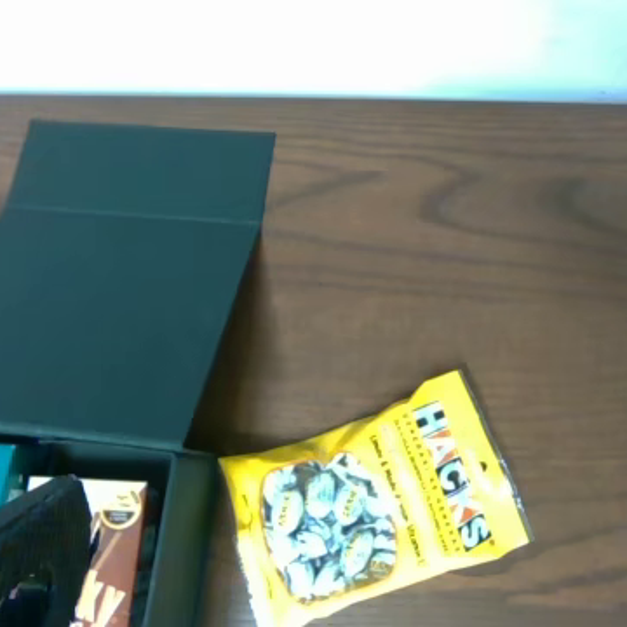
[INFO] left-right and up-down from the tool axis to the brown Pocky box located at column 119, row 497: 14.4 centimeters to the left, 17.3 centimeters down.
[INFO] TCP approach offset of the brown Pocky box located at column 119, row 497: 19.0 centimeters.
